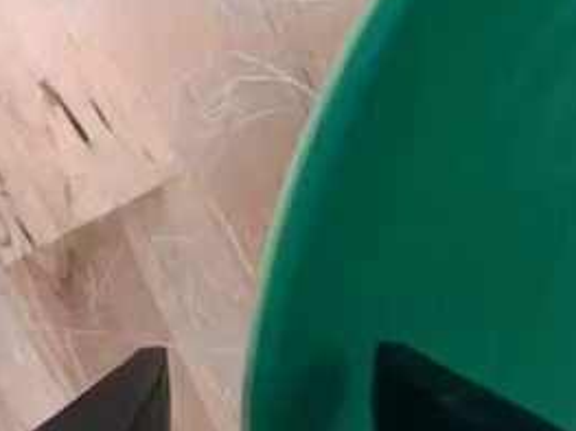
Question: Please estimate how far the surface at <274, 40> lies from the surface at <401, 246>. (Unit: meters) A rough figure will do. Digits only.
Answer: 0.04

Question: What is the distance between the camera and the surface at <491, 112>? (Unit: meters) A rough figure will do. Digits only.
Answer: 0.12

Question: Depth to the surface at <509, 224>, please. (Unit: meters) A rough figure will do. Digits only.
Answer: 0.13

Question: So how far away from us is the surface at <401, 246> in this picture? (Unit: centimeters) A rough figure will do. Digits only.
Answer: 12

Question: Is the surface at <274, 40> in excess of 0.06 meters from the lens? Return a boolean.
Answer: True

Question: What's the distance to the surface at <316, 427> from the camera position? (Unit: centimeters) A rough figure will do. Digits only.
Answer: 12

